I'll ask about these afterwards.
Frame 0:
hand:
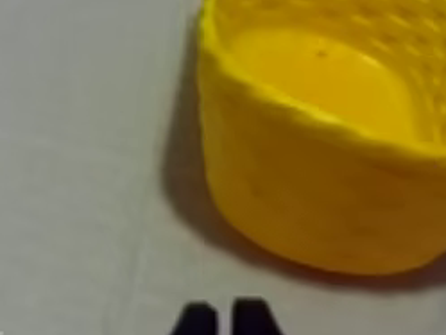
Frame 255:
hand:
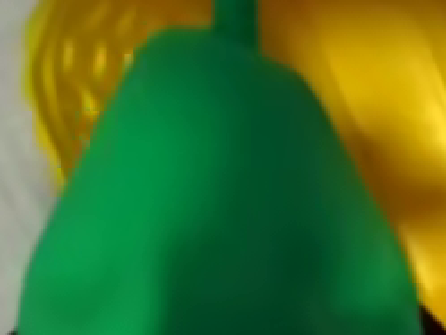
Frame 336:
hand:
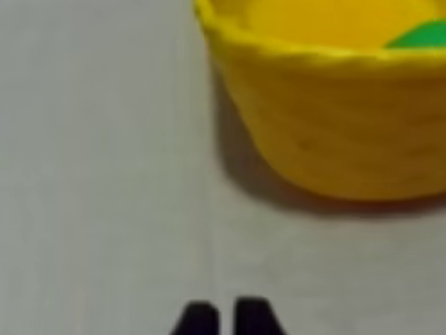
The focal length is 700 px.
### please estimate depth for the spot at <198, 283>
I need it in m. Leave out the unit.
0.314

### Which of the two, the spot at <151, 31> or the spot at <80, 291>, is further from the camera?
spot at <151, 31>

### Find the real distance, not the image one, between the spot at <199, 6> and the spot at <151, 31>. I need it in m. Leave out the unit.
0.163

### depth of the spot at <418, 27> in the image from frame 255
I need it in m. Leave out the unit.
0.280

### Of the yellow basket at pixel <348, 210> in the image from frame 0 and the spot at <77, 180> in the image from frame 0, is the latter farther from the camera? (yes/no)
yes

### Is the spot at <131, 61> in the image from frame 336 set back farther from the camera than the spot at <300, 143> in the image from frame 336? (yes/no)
yes

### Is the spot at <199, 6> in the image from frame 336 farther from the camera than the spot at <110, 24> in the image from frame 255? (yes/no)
yes

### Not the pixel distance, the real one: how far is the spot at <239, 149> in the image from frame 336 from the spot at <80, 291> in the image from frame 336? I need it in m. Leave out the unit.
0.113

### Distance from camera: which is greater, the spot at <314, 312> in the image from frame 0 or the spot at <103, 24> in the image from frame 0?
spot at <103, 24> in the image from frame 0

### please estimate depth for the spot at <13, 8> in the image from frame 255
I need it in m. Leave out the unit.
0.305

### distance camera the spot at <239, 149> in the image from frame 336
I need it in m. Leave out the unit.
0.368

